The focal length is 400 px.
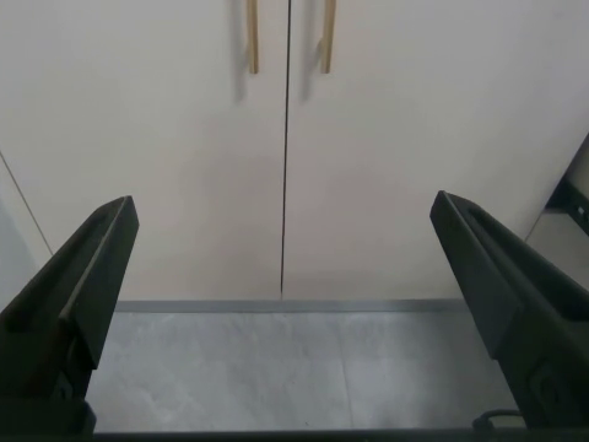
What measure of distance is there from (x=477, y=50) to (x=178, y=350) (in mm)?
705

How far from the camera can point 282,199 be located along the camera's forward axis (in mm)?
592

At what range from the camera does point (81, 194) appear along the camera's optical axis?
0.55 m

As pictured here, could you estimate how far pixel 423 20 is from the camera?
0.44 metres

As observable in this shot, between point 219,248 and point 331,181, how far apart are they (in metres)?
0.22

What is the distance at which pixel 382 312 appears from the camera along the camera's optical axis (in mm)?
882

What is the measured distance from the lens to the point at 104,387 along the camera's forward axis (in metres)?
0.71

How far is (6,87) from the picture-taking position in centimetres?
44.0

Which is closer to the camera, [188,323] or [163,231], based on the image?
[163,231]

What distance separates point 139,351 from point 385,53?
0.69 metres

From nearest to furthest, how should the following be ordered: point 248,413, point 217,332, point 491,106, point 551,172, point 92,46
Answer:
point 92,46
point 491,106
point 551,172
point 248,413
point 217,332

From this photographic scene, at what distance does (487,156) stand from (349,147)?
19.4cm

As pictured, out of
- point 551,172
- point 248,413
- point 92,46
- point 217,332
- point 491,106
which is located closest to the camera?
point 92,46

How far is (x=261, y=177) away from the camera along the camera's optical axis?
56.1 cm

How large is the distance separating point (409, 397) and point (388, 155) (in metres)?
0.47

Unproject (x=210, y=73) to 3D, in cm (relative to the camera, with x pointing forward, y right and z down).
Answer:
(45.2, -9.8, -17.1)

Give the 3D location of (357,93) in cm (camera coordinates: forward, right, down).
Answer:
(48.7, 7.3, -15.2)

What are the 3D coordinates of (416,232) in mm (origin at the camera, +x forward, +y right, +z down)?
(664, 193, 18)

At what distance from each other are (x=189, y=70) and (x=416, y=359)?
0.68m

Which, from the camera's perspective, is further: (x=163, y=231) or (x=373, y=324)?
(x=373, y=324)

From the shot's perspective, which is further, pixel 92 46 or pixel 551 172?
pixel 551 172

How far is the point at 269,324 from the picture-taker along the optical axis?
0.85 m

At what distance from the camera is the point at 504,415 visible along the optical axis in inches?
28.72
